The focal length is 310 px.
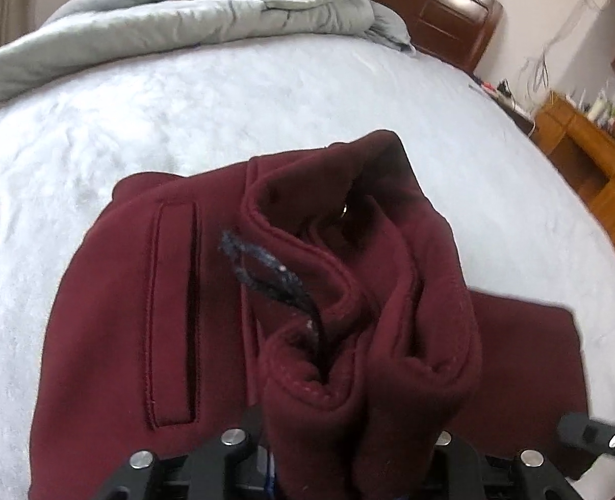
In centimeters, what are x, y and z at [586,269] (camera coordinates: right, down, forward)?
(45.7, 1.0, 36.7)

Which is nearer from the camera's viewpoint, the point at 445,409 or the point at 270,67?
the point at 445,409

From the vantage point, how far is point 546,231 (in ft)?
1.305

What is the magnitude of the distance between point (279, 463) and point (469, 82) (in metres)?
1.682

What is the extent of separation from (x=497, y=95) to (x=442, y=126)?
140.5cm

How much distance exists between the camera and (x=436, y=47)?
1.404 meters

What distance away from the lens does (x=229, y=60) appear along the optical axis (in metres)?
0.566

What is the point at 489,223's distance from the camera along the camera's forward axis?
0.351 metres

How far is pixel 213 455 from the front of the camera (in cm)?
6.3

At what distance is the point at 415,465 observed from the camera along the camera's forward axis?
56mm

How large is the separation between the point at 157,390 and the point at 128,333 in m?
0.028

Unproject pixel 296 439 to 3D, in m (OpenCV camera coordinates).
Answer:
(-0.003, 0.040, 0.058)

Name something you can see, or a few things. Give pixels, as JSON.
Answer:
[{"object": "dark drawstring", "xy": [265, 278]}, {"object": "white bed", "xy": [30, 180]}, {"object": "pocket slit", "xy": [173, 318]}, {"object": "grey duvet", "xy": [183, 16]}, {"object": "dark wooden headboard", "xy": [438, 7]}]

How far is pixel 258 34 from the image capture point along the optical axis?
0.756 m

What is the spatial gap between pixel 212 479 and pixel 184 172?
0.267 meters

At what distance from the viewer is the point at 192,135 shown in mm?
325

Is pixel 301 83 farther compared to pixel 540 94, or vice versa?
pixel 540 94

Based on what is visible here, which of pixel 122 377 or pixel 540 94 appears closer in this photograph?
pixel 122 377
